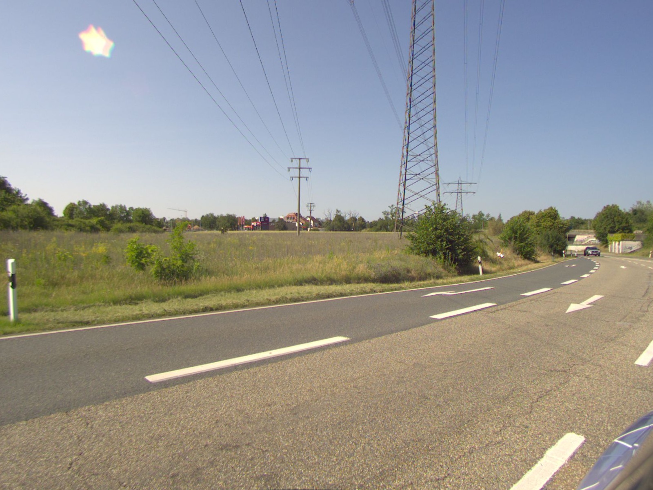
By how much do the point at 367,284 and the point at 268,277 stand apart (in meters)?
3.84

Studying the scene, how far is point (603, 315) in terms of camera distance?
922cm

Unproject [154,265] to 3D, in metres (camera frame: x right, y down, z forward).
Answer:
(-5.48, 0.63, 12.59)

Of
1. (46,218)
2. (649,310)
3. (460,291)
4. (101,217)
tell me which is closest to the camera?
(649,310)

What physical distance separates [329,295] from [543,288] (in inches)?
326

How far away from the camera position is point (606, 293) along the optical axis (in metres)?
13.5

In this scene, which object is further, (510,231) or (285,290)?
(510,231)

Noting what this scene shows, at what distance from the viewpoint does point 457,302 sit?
10753 millimetres

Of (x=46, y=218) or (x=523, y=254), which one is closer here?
(x=523, y=254)

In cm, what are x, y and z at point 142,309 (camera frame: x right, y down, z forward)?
(-398, 134, 856)

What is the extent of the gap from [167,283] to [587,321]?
10422mm

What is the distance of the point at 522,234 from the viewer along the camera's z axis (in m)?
45.0

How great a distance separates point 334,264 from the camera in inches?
714

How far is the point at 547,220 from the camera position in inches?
2947

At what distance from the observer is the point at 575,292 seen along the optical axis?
13.8 m

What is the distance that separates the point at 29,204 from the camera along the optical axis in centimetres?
5271

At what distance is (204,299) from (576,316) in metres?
8.52

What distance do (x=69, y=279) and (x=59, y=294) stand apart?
83.8 inches

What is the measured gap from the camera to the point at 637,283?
1793cm

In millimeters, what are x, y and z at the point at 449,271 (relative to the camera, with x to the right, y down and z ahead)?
(6973, 1446, 23511)

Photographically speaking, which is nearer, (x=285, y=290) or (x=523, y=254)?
(x=285, y=290)

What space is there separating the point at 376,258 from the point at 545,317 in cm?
1246

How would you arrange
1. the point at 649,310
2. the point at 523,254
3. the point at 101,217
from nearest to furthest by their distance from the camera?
the point at 649,310 < the point at 523,254 < the point at 101,217
